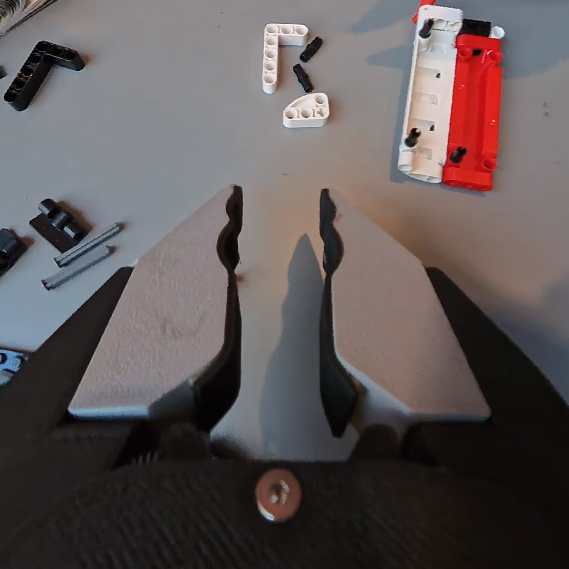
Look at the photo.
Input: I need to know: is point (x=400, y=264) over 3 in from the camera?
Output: yep
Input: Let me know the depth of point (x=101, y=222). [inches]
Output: approximately 7.1 in
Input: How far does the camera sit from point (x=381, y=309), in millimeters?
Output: approximately 84 mm
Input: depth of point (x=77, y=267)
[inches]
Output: approximately 6.8 in
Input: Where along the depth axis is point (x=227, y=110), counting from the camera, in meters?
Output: approximately 0.190 m
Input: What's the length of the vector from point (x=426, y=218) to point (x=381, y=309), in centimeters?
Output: approximately 12.0 cm
